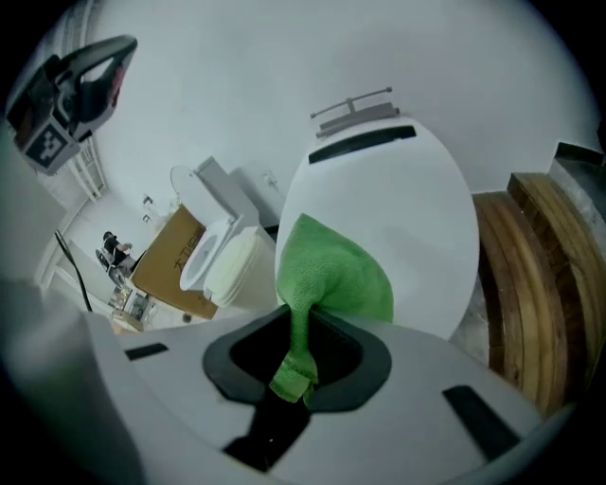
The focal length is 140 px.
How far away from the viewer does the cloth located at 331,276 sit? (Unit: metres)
0.104 metres
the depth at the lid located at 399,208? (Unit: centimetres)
20.2 centimetres
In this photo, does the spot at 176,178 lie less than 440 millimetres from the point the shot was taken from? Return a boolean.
False
